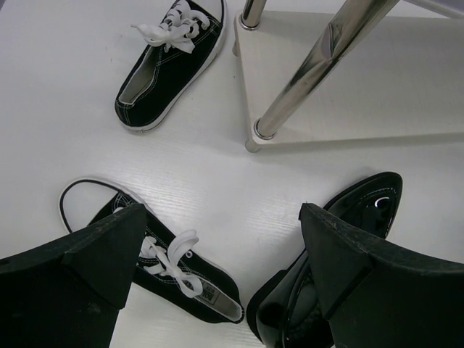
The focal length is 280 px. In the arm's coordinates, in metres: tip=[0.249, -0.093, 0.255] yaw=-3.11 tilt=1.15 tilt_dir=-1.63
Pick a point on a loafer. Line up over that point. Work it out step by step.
Loafer: pixel (284, 317)
Spot straight below the gripper: (194, 234)
Gap right in the image ≈ 0.092 m
Gap up in the image ≈ -0.090 m
Image right, in the arm's axes = (cos(yaw), sin(yaw)) = (cos(-3.11), sin(-3.11)) = (-1.000, -0.032)
Image up, in the arm's axes = (-sin(yaw), cos(yaw)) = (0.032, -1.000)
Move = gap right · image right + gap up · image up = 0.092 · (-1.000, -0.032) + (-0.090) · (0.032, -1.000) = (-0.095, 0.087) m
Target = tip + move = (0.249, -0.093) + (-0.095, 0.087) = (0.154, -0.006) m
Distance to move = √((-0.095)² + 0.087²) = 0.129 m
Lined up before moving (within 0.02 m)? 0.129 ≥ 0.02, so no
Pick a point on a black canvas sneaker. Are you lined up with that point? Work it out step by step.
Black canvas sneaker: pixel (189, 38)
Spot straight below the gripper: (194, 234)
Gap right in the image ≈ -0.018 m
Gap up in the image ≈ 0.255 m
Image right, in the arm's axes = (cos(yaw), sin(yaw)) = (cos(-3.11), sin(-3.11)) = (-1.000, -0.032)
Image up, in the arm's axes = (-sin(yaw), cos(yaw)) = (0.032, -1.000)
Move = gap right · image right + gap up · image up = -0.018 · (-1.000, -0.032) + 0.255 · (0.032, -1.000) = (0.026, -0.254) m
Target = tip + move = (0.249, -0.093) + (0.026, -0.254) = (0.275, -0.347) m
Distance to move = √(0.026² + (-0.254)²) = 0.255 m
Lined up (within 0.02 m)? 0.255 ≥ 0.02, so no
